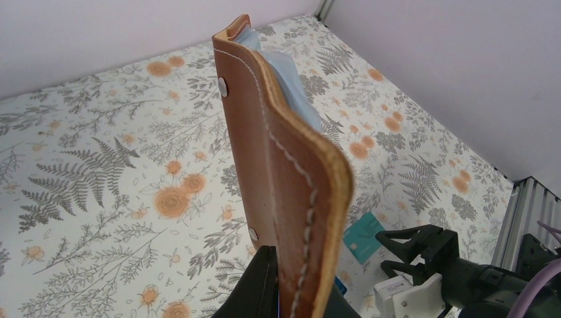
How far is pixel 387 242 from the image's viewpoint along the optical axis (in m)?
0.396

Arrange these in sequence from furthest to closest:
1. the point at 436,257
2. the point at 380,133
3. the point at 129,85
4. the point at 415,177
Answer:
the point at 380,133 > the point at 415,177 > the point at 129,85 > the point at 436,257

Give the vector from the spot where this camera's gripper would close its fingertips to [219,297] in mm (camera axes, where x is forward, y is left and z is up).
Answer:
(254, 77, -135)

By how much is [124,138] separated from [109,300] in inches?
8.67

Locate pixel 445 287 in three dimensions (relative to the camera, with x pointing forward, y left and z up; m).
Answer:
(0.329, -0.190, -0.150)

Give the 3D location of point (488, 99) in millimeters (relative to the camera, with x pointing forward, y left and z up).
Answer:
(704, -514, 147)

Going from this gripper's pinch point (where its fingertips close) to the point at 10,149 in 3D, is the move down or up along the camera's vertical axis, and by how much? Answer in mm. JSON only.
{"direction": "up", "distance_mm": 46}

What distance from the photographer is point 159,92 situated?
1.609 ft

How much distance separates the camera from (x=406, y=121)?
687 mm

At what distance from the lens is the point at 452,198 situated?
0.589m

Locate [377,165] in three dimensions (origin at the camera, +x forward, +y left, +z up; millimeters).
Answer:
(570, -191, -14)

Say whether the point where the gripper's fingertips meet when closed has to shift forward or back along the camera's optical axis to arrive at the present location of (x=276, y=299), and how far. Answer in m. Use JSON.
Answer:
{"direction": "back", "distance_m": 0.019}

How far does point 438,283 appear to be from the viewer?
13.04 inches

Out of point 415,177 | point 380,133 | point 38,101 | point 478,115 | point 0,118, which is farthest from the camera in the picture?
point 478,115

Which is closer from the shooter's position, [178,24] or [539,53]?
[178,24]

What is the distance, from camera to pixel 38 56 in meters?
0.393

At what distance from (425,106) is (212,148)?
25.05 inches

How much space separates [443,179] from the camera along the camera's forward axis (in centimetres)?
61.1

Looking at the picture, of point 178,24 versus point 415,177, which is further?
point 415,177

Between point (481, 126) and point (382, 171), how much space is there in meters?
0.386

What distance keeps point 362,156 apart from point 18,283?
0.530 meters

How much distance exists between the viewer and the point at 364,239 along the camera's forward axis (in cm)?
46.2

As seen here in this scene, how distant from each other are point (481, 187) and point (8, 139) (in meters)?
0.859

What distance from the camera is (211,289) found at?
0.351m

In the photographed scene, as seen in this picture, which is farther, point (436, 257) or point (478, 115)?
point (478, 115)

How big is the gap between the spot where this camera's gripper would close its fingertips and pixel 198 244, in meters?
0.311

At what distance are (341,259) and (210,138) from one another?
0.280 m
